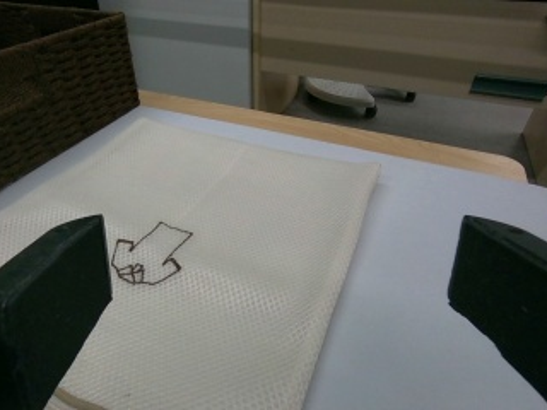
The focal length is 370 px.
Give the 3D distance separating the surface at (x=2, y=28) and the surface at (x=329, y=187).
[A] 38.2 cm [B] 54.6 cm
B
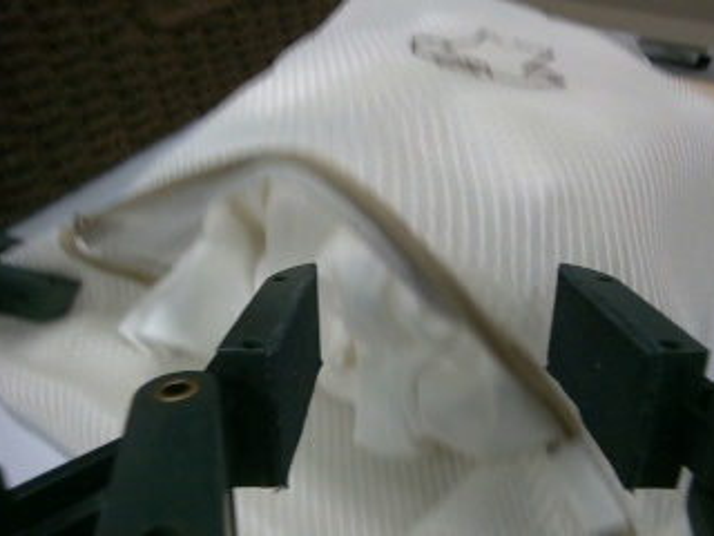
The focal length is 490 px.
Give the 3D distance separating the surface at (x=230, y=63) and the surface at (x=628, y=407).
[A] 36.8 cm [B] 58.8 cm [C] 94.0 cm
A
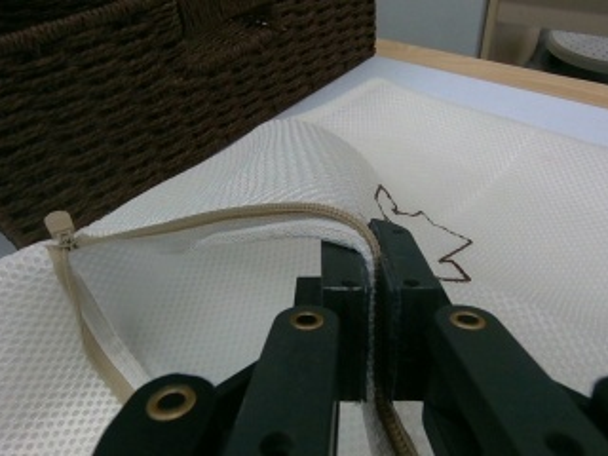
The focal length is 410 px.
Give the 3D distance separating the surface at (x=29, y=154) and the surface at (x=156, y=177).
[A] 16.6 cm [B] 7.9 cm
B
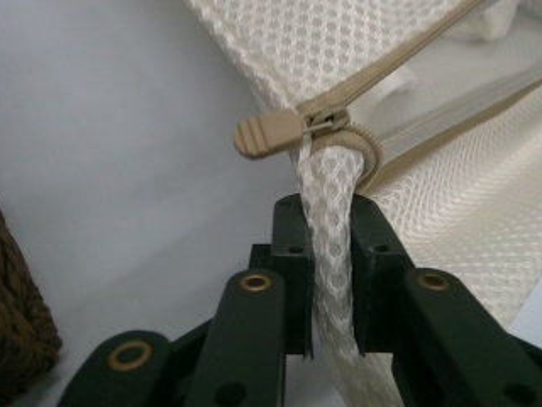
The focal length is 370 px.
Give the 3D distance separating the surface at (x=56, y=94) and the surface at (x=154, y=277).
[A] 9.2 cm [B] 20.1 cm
A
